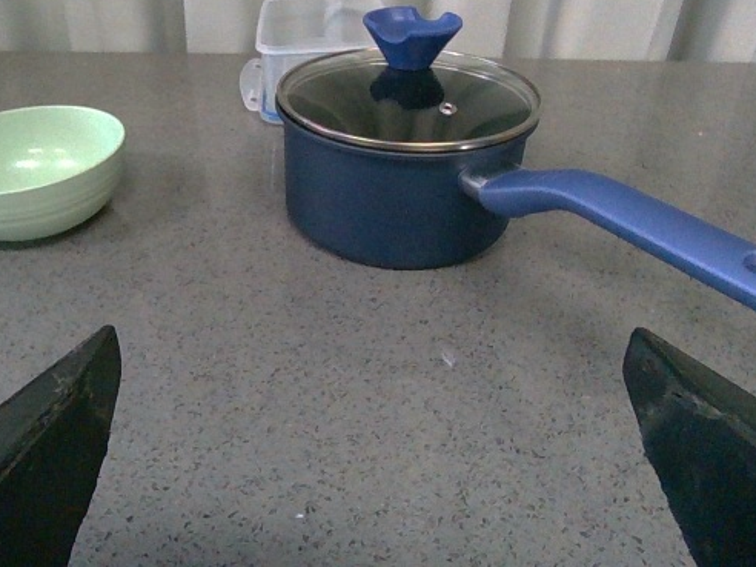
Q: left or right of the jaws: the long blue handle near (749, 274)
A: right
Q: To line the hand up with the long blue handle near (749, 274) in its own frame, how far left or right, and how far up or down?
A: right: 158mm; down: 68mm
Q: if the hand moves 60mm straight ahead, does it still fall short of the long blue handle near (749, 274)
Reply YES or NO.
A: YES
